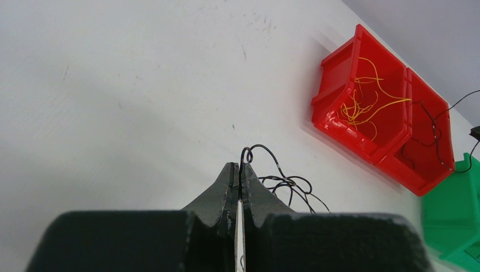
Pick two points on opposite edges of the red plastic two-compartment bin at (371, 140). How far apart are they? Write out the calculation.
Physical span ≈ 18.1 cm
Edge pixels: (322, 61), (407, 139)
Apparent span = sqrt((407 - 322)^2 + (139 - 61)^2) = 115 px
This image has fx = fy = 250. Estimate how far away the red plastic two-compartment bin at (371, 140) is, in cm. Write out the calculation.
Depth = focal length * physical span / apparent span = 250 * 18.1 / 115 = 39.3 cm
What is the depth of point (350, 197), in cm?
36.7
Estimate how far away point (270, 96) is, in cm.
35.4
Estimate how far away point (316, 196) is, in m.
0.337
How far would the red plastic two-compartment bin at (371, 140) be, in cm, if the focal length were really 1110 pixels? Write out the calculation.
Depth = focal length * physical span / apparent span = 1110 * 18.1 / 115 = 174.7 cm
